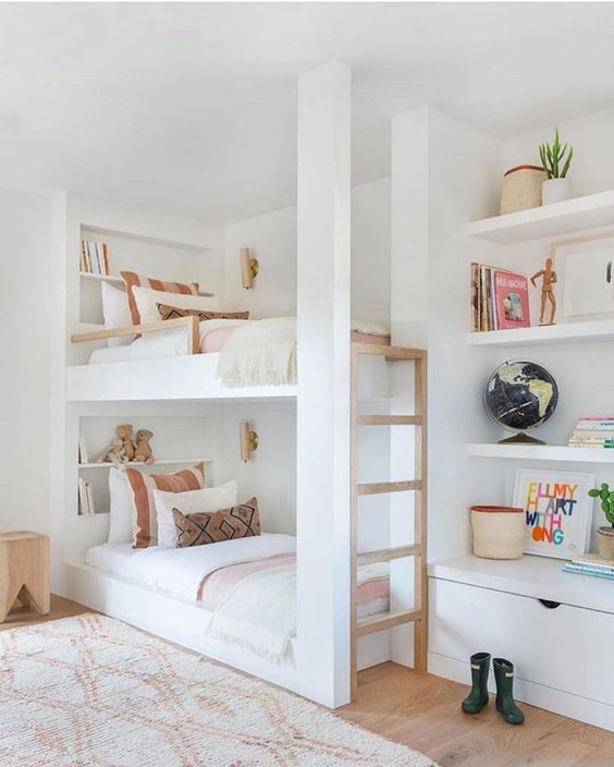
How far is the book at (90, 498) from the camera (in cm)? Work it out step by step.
Opposite edges: (88, 481), (92, 515)
Real span: about 19.8 cm
Span in the image = sqrt((92 - 88)^2 + (515 - 481)^2) = 34 px
Focal length: about 730 px
Distance = focal length * real span / span in the image = 730 * 19.8 / 34 = 425.1 cm
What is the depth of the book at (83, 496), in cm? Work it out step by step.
Opposite edges: (82, 478), (85, 515)
Real span: about 21.4 cm
Span in the image = sqrt((85 - 82)^2 + (515 - 478)^2) = 37 px
Distance = focal length * real span / span in the image = 730 * 21.4 / 37 = 422.2 cm
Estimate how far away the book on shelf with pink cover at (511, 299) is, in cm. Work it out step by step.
Opposite edges: (509, 271), (512, 329)
Real span: about 25.8 cm
Span in the image = sqrt((512 - 509)^2 + (329 - 271)^2) = 58 px
Distance = focal length * real span / span in the image = 730 * 25.8 / 58 = 324.7 cm
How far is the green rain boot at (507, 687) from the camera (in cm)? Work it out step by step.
Opposite edges: (498, 657), (512, 725)
Real span: about 23.7 cm
Span in the image = sqrt((512 - 498)^2 + (725 - 657)^2) = 69 px
Distance = focal length * real span / span in the image = 730 * 23.7 / 69 = 250.7 cm
